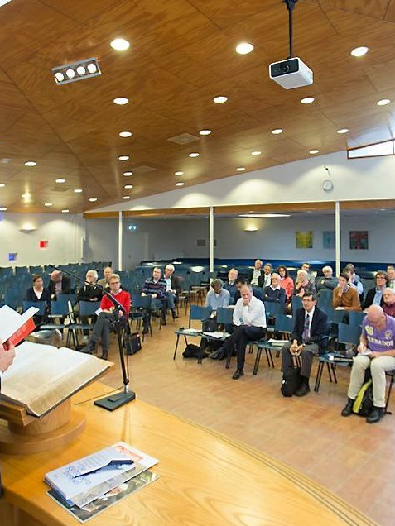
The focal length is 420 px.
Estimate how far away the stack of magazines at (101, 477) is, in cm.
125.6
